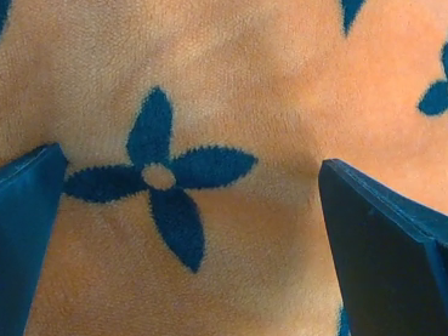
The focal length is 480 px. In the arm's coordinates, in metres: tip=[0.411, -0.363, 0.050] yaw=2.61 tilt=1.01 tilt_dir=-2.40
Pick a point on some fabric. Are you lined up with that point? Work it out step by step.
Fabric: at (216, 1)
Spot straight below the gripper: (188, 162)
Gap right in the picture ≈ 0.002 m
Gap up in the picture ≈ 0.049 m
Picture right, in the arm's axes = (cos(yaw), sin(yaw)) = (cos(2.61), sin(2.61)) = (-0.862, 0.507)
Picture up, in the arm's axes = (-sin(yaw), cos(yaw)) = (-0.507, -0.862)
Move = gap right × picture right + gap up × picture up = 0.002 × (-0.862, 0.507) + 0.049 × (-0.507, -0.862) = (-0.027, -0.041) m
Goal = tip + move = (0.411, -0.363) + (-0.027, -0.041) = (0.384, -0.404) m
Distance to move = √((-0.027)² + (-0.041)²) = 0.049 m
Lined up (within 0.02 m)? 0.049 ≥ 0.02, so no
